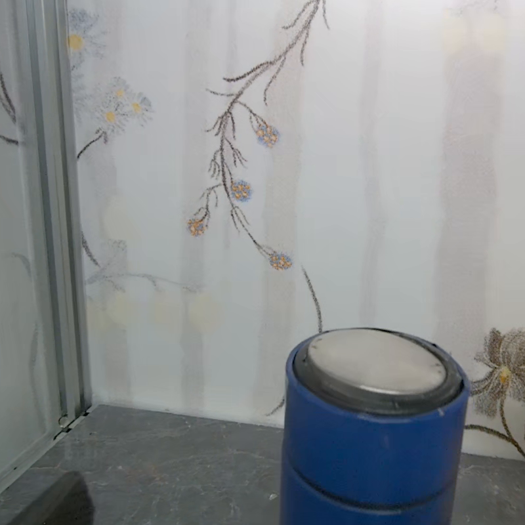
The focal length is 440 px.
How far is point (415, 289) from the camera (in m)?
0.46
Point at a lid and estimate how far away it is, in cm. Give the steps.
Position in the image: (375, 371)
Edge pixels: (295, 359), (459, 383)
Size in the image = sqrt((459 - 295)^2 + (383 - 359)^2) = 166 px
Real size ≈ 5.5 cm
Distance from the camera = focal length * real size / size in the image = 440 * 5.5 / 166 = 14.6 cm
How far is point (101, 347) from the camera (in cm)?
51.0
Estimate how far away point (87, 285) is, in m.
0.50
